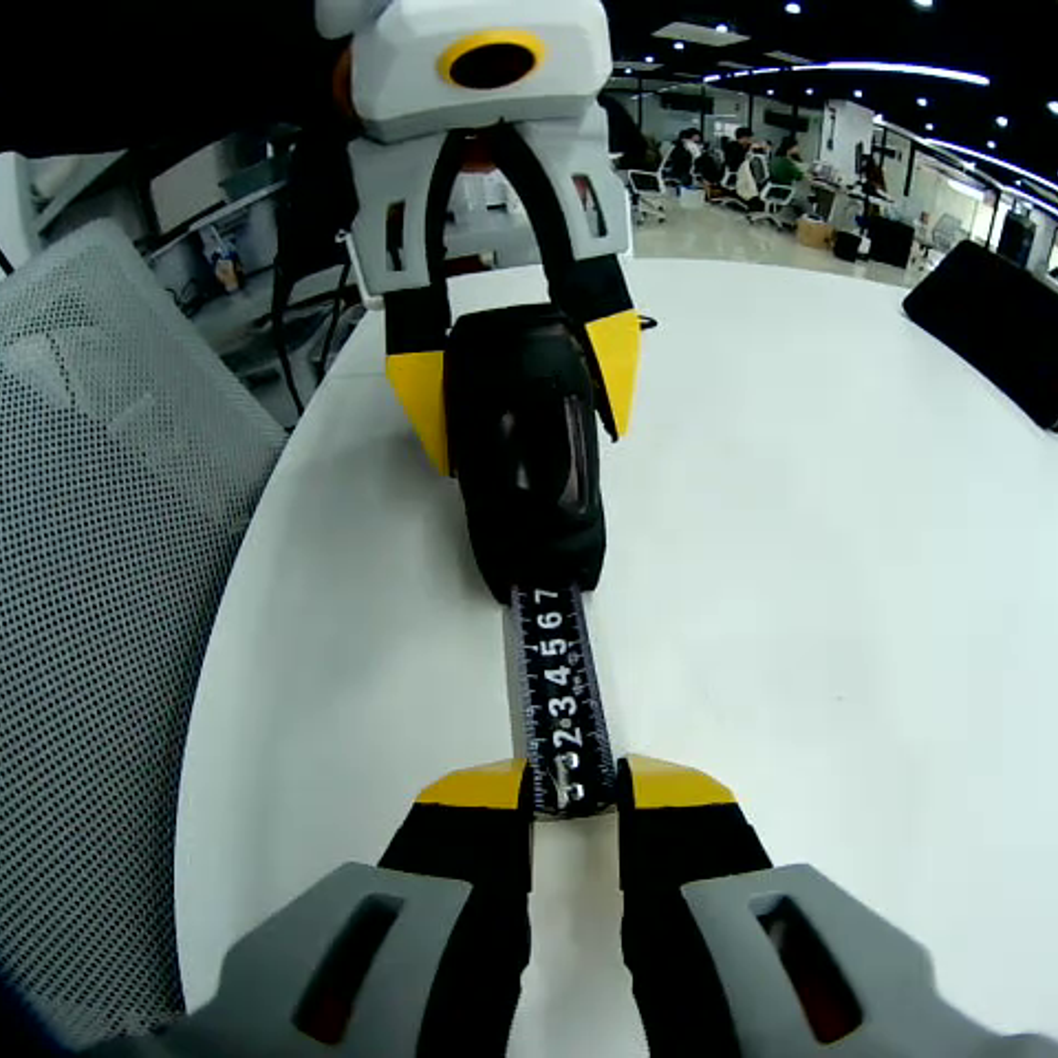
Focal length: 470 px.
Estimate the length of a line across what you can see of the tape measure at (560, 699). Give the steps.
Real span ≈ 2.2 cm
Edge pixels: (523, 705), (597, 694)
Apparent span = √((597 - 523)² + (705 - 694)²) = 75 px
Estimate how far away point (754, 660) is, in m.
0.146
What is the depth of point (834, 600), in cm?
15.9
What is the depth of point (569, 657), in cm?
13.7
